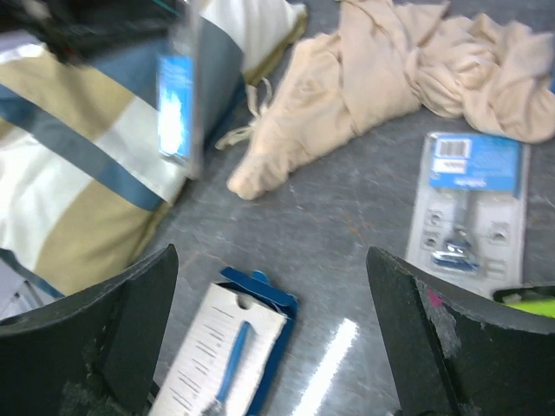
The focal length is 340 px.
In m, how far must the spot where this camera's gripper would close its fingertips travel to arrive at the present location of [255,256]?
0.316

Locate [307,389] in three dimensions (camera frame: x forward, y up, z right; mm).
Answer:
(359, -193, 34)

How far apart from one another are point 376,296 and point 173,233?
461 millimetres

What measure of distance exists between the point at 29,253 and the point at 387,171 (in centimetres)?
51.7

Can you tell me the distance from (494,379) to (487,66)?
409mm

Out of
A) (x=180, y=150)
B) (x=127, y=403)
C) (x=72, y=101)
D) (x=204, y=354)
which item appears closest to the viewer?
(x=127, y=403)

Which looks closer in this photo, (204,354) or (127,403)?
(127,403)

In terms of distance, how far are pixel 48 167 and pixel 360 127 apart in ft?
1.426

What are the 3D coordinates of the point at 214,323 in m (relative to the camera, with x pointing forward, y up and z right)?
(0.406, -0.138, -0.074)

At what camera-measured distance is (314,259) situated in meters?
0.419

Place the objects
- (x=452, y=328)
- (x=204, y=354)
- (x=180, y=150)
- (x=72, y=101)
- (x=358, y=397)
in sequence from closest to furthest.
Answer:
(x=452, y=328) → (x=180, y=150) → (x=358, y=397) → (x=204, y=354) → (x=72, y=101)

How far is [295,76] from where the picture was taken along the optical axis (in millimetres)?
550

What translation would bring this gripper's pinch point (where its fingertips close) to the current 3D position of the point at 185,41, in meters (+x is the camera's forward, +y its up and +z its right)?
(0.077, 0.133, -0.059)

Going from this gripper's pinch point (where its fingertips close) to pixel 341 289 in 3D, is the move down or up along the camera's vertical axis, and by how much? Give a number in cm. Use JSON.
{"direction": "down", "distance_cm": 7.2}

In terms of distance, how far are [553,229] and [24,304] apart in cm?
83.3

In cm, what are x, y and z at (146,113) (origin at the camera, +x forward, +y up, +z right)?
(50.2, 14.1, -19.3)

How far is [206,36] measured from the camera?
52.0 cm

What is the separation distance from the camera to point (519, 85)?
342 mm

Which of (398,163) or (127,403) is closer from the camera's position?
(127,403)

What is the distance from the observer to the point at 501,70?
1.156 feet

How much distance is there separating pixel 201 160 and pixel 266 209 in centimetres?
17.8

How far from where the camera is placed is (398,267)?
0.116m

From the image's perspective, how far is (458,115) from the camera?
40.4 centimetres

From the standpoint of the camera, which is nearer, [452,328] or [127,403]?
[452,328]

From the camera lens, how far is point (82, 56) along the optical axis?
0.246 meters

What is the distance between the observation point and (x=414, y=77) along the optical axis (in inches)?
16.12

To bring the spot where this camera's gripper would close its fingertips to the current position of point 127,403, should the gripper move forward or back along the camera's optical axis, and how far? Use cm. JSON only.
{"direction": "back", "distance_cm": 4.9}
